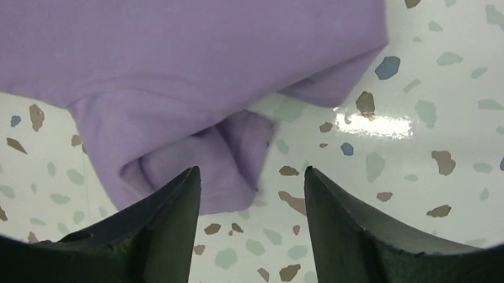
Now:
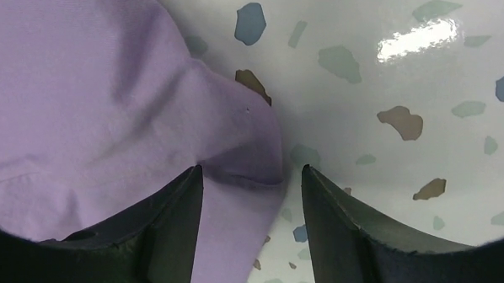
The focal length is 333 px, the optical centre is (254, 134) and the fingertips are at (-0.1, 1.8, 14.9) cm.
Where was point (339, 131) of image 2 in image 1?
[404, 153]
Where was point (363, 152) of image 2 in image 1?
[412, 172]
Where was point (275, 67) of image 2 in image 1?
[388, 99]
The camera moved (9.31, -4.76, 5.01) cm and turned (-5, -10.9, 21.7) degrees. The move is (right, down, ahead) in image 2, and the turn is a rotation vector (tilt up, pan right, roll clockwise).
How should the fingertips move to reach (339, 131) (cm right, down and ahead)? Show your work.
Match in image 1: (404, 153)
Lens distortion: small
Without the rotation = (404, 153) rotated by (5, 10.9, -21.7) degrees = (478, 48)
Parallax in x = 478 - 339 = 139 px
Pixels from centre = 478 - 254 = 224 px
Depth = (focal length * move right - pixels from centre * move ahead) / parallax = (333 * 9.31 - 224 * 5.01) / 139 = (3100.23 - 1122.24) / 139 = 1977.99 / 139 = 14.2 cm
Right of the camera = (x - centre x) * depth / focal length = (339 - 254) * 14.2 / 333 = 3.6 cm
Down from the camera = (y - centre y) * depth / focal length = (131 - 134) * 14.2 / 333 = -0.1 cm
From the fingertips = (right, down, depth) - fingertips = (3.6, -0.1, 14.2) - (-0.1, 1.8, 14.9) = (3.7, -1.9, -0.7) cm
Between the fingers? maybe
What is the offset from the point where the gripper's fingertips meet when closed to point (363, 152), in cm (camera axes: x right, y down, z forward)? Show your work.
Match in image 1: (412, 172)
Lens distortion: small
Without the rotation = (412, 172) rotated by (5, 10.9, -21.7) degrees = (495, 65)
Parallax in x = 495 - 363 = 132 px
Pixels from centre = 495 - 254 = 241 px
Depth = (focal length * move right - pixels from centre * move ahead) / parallax = (333 * 9.31 - 241 * 5.01) / 132 = (3100.23 - 1207.41) / 132 = 1892.82 / 132 = 14.3 cm
Right of the camera = (x - centre x) * depth / focal length = (363 - 254) * 14.3 / 333 = 4.7 cm
Down from the camera = (y - centre y) * depth / focal length = (152 - 134) * 14.3 / 333 = 0.8 cm
From the fingertips = (right, down, depth) - fingertips = (4.7, 0.8, 14.3) - (-0.1, 1.8, 14.9) = (4.8, -1.0, -0.6) cm
Between the fingers? maybe
